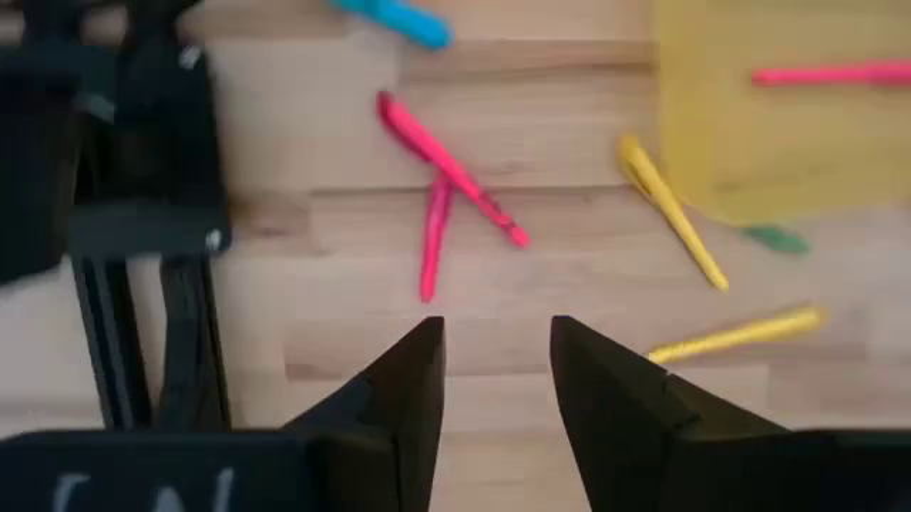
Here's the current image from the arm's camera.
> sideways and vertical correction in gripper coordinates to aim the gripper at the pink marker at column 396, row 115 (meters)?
0.051m left / 0.042m up.
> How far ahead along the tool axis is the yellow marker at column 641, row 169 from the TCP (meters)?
0.219m.
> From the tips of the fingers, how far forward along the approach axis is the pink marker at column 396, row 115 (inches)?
8.3in.
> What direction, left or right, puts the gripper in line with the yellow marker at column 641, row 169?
Right.
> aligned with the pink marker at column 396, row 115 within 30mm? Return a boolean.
False
